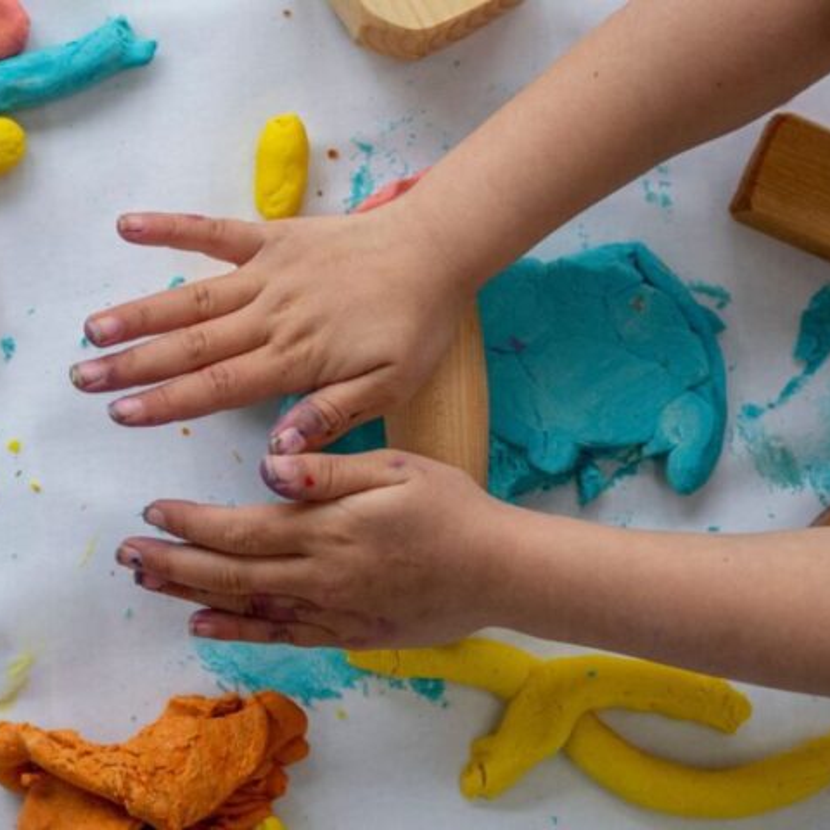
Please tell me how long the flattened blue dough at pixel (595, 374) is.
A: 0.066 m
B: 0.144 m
B
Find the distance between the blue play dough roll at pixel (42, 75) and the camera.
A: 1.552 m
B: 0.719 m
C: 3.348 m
B
